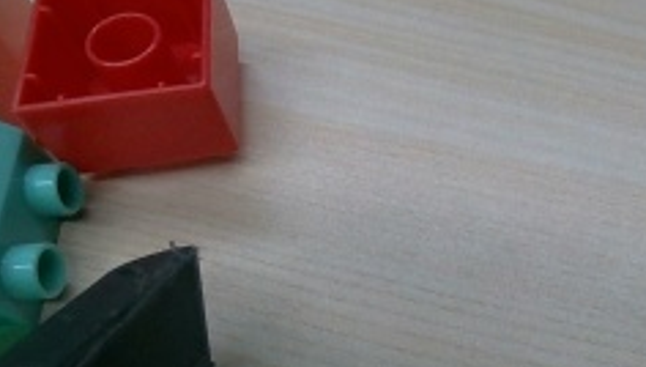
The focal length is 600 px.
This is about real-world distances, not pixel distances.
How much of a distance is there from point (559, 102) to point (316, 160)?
5.2cm

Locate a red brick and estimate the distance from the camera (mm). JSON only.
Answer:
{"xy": [135, 61], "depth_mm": 109}

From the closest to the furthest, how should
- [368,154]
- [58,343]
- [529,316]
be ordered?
1. [58,343]
2. [529,316]
3. [368,154]

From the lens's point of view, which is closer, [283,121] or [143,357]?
[143,357]

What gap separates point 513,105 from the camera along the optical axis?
0.12 meters

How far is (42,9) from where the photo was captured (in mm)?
117

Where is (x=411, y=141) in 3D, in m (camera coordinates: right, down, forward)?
(0.018, -0.009, 0.120)

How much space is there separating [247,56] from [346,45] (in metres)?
0.02

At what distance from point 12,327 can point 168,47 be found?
0.176 ft

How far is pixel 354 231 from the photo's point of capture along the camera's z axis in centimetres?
11.1

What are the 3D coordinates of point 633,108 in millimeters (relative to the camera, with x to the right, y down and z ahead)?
(64, -16, 116)

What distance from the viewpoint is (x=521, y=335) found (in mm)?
95

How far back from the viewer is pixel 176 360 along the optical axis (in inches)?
3.10

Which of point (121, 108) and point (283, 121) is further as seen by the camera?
point (283, 121)

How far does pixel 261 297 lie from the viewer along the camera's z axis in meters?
0.11

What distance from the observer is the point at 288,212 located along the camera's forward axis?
115mm

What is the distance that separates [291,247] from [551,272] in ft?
0.15

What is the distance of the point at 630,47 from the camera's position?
12.5cm
